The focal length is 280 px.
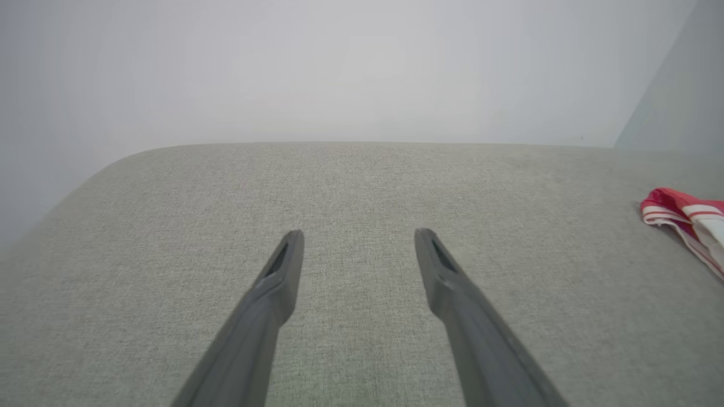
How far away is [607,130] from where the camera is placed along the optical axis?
0.659m

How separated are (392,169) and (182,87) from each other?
437 mm

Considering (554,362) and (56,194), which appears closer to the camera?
(554,362)

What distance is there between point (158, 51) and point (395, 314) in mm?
573

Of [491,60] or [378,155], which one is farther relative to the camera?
[491,60]

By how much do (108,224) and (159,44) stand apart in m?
0.364

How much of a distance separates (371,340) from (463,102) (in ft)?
1.776

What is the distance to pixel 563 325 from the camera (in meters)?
0.183

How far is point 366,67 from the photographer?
527mm

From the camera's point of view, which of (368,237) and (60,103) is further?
(60,103)

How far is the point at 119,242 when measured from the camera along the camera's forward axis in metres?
0.245

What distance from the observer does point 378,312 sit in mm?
188

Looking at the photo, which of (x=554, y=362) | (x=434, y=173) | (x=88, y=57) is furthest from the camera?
(x=88, y=57)

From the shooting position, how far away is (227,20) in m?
0.458

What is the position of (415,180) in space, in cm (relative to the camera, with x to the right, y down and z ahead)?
(6.3, -1.4, 32.0)

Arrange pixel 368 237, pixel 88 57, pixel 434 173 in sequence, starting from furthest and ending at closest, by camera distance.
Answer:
pixel 88 57
pixel 434 173
pixel 368 237

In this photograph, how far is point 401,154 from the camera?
39.1 cm

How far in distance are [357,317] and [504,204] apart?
0.635ft

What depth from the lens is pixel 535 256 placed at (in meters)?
0.229

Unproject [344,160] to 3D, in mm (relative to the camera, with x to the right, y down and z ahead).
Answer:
(-21, -42, 363)

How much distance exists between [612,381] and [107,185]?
1.660 feet

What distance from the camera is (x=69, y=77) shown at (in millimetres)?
477

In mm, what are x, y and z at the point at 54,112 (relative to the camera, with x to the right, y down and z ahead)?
(-586, -153, 508)
